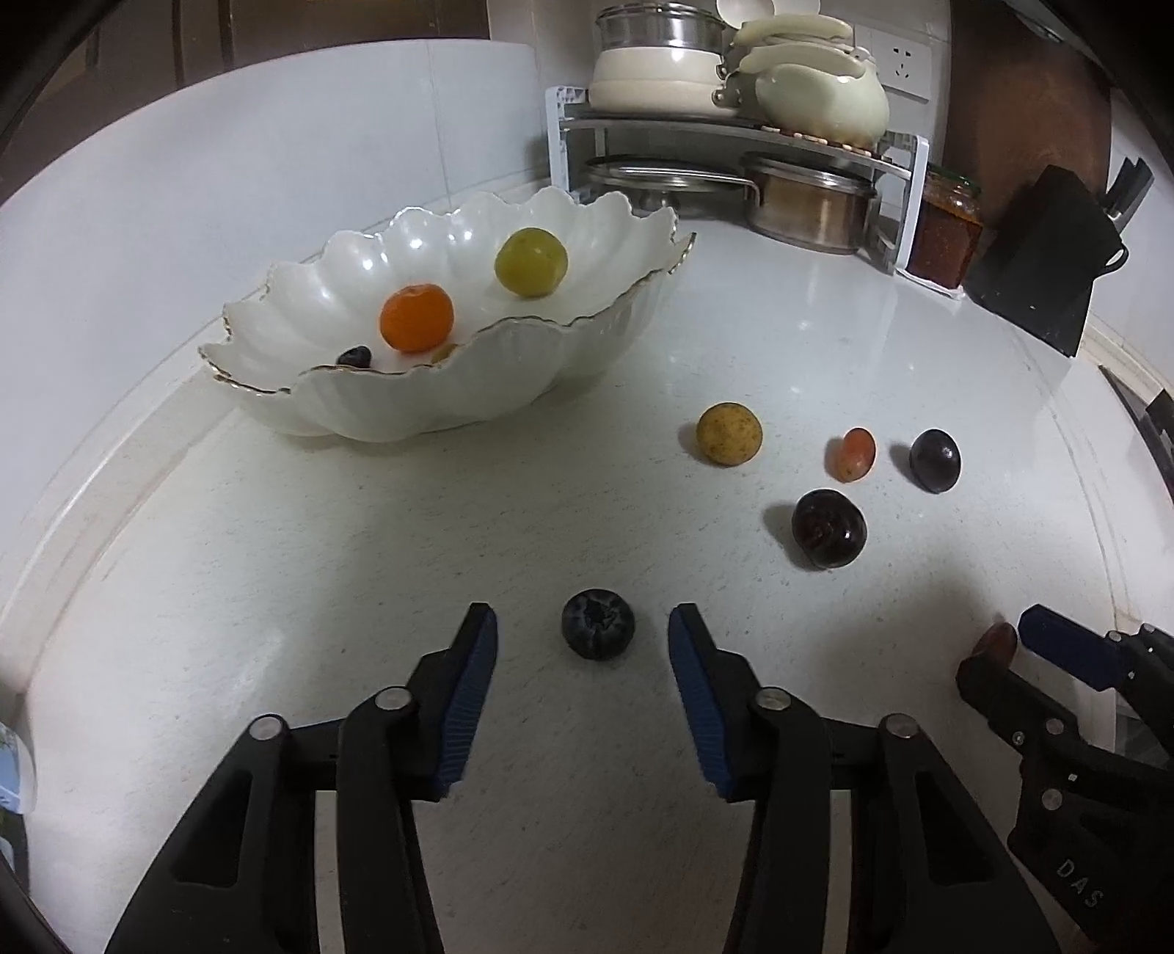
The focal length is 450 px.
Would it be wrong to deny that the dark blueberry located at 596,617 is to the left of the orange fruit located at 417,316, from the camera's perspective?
no

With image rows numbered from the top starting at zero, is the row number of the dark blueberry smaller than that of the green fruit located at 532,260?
no

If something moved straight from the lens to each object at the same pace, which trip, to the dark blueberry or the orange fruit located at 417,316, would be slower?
the orange fruit

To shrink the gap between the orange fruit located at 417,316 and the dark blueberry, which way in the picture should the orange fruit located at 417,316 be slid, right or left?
right

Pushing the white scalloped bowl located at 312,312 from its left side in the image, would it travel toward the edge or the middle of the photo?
the middle

